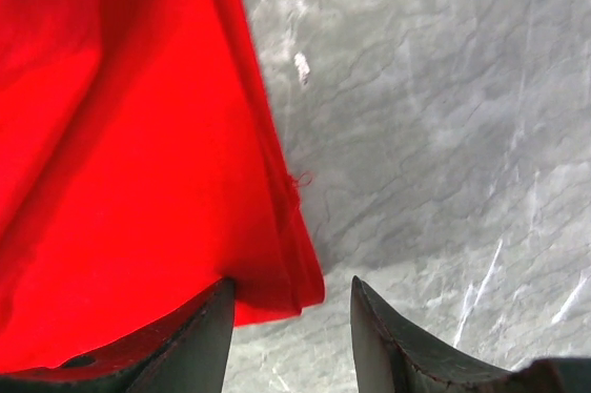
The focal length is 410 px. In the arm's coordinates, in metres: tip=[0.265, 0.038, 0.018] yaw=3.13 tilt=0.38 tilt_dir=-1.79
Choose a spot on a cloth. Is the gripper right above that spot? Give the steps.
Cloth: at (127, 183)
Going straight down, the gripper lands at: (290, 280)
Offset right in the image: about -0.051 m
Offset up in the image: about 0.040 m
Image right, in the arm's axes = (cos(yaw), sin(yaw)) = (cos(3.13), sin(3.13)) = (-1.000, 0.012)
Image up, in the arm's axes = (-sin(yaw), cos(yaw)) = (-0.012, -1.000)
Move = offset right * image right + offset up * image up = -0.051 * (-1.000, 0.012) + 0.040 * (-0.012, -1.000) = (0.051, -0.041) m
Target = tip + move = (0.265, 0.038) + (0.051, -0.041) = (0.316, -0.003) m
Length of the move = sqrt(0.051^2 + (-0.041)^2) = 0.065 m
Lined up (within 0.02 m)? 0.065 >= 0.02, so no
